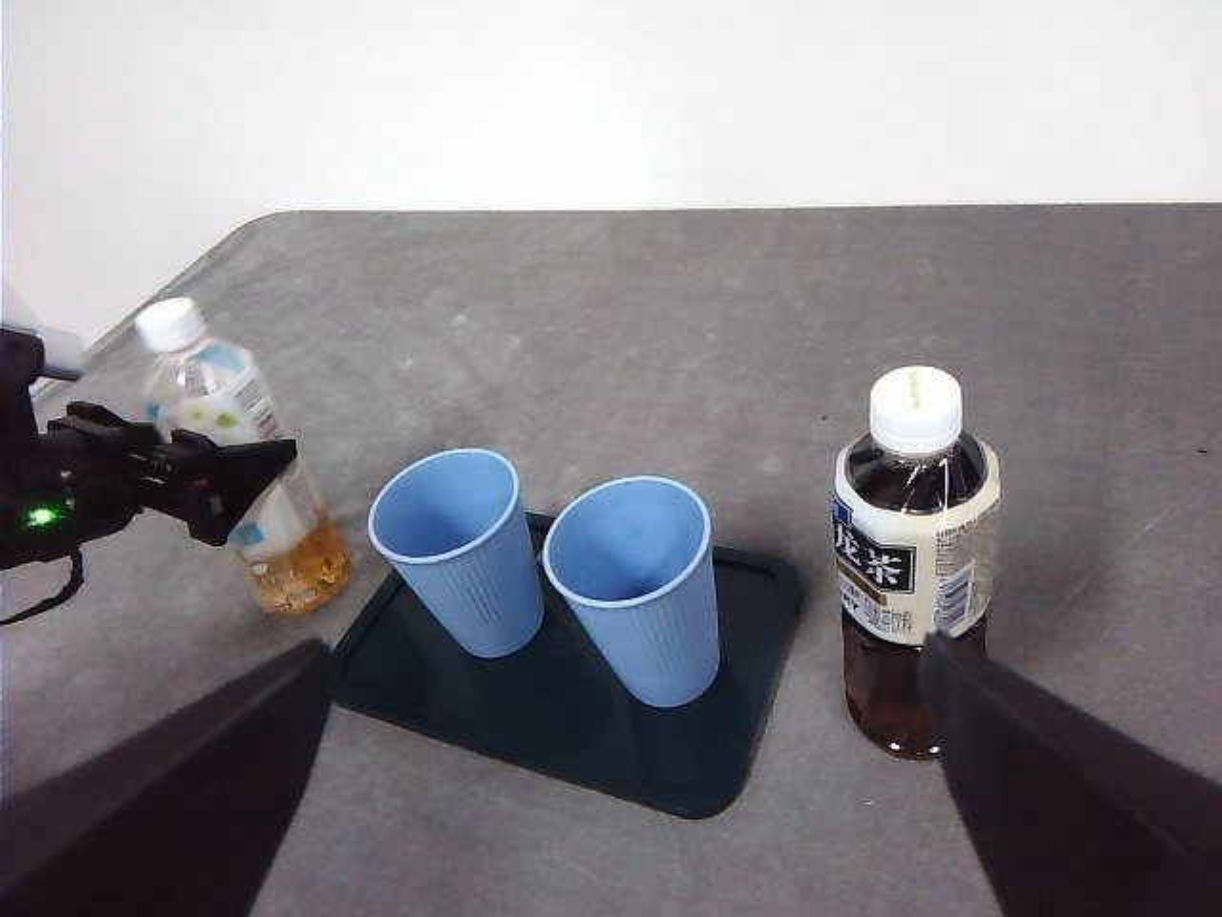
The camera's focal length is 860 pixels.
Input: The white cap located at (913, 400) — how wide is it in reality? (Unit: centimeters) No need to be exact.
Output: about 3 centimetres
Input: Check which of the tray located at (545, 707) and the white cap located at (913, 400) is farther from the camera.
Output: the tray
